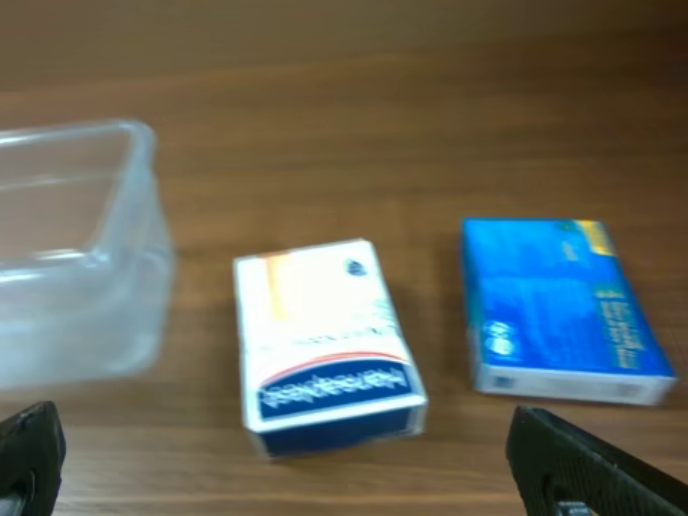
(1) camera to the surface at (164, 26) distance pls
Answer in cm.
Solution: about 53.1 centimeters
(2) How far does the surface at (128, 452) lie from the point of view of this shot? Answer in cm.
Solution: about 23.0 centimeters
(3) i need the depth for the surface at (347, 43)
Answer in cm.
Solution: about 56.3 centimeters
(4) How far is the surface at (257, 346) from me, looking through this camera? Answer in cm.
Solution: about 22.9 centimeters
(5) From this vantage point, how far off is the surface at (184, 435)? Answer in cm.
Solution: about 23.7 centimeters
(6) What's the z-distance of the surface at (26, 326) from the camera? Answer in cm.
Solution: about 22.0 centimeters
